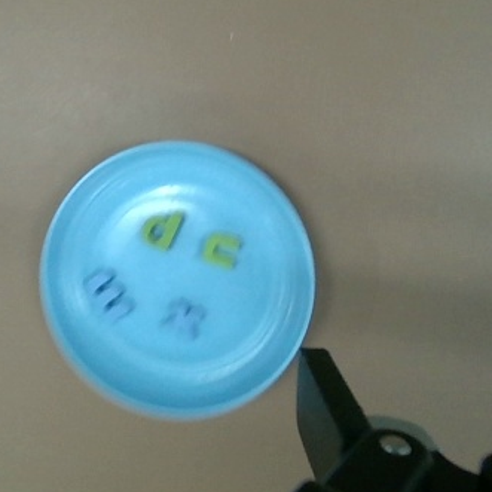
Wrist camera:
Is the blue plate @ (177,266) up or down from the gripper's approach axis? down
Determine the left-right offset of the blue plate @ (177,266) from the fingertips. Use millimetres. 20 millimetres to the right
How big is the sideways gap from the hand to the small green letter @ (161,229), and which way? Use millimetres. 8 millimetres to the right
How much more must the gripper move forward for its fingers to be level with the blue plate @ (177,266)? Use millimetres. about 270 millimetres
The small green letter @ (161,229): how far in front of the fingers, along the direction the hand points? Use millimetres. about 273 millimetres
